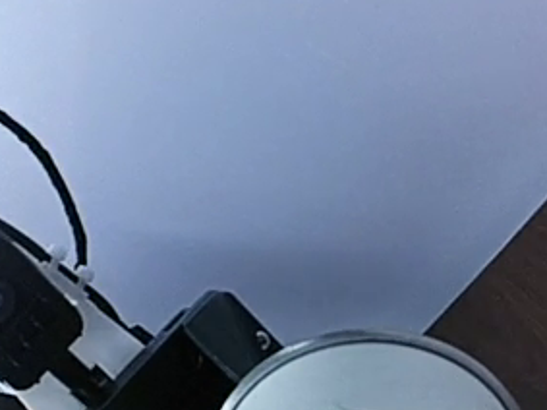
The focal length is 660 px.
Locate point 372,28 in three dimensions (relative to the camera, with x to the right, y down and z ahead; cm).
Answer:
(10.9, -20.3, 72.8)

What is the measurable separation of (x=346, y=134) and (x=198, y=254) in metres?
0.219

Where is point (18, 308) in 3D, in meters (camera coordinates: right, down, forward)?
(-0.088, 0.034, 0.211)

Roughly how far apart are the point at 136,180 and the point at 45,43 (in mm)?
185

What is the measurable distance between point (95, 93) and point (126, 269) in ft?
0.662

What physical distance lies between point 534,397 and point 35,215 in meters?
0.562

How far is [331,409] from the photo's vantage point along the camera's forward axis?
0.105 meters

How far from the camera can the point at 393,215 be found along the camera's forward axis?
2.555 feet

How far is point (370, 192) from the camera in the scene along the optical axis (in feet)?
2.524

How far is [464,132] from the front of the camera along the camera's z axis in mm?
770

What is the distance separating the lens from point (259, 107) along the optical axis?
0.730 metres

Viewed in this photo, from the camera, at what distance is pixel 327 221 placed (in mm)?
769

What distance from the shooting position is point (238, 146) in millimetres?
737

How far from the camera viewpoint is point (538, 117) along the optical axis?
779mm

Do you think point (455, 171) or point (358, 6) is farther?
point (455, 171)

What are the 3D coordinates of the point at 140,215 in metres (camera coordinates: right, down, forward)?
(-0.151, 0.011, 0.737)

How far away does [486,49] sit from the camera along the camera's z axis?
0.752 metres

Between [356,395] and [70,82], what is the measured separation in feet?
2.142

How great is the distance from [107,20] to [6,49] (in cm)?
11.7
